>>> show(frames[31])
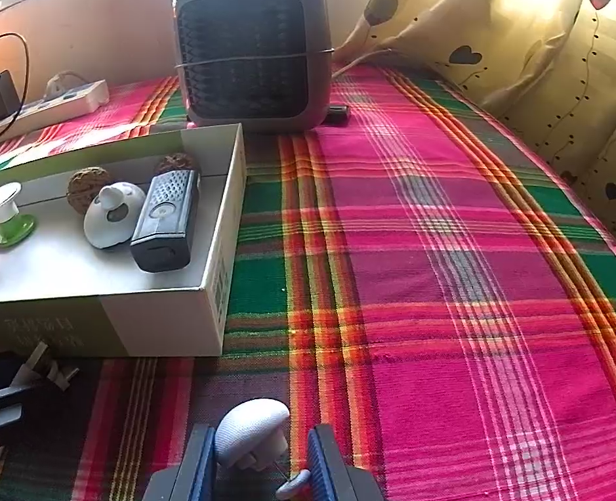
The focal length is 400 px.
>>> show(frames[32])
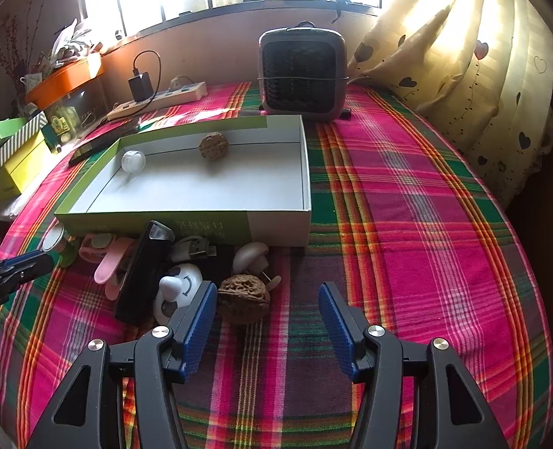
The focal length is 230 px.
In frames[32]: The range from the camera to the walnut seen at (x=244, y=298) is 11.4 centimetres.
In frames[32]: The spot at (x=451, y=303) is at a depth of 12.0 centimetres.
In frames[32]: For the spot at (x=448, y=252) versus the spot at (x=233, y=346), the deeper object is the spot at (x=448, y=252).
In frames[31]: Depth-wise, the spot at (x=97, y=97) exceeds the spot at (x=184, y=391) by 30.2 centimetres.
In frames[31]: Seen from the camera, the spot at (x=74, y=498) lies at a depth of 9.9 centimetres.
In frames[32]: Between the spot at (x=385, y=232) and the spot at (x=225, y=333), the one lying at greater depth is the spot at (x=385, y=232).
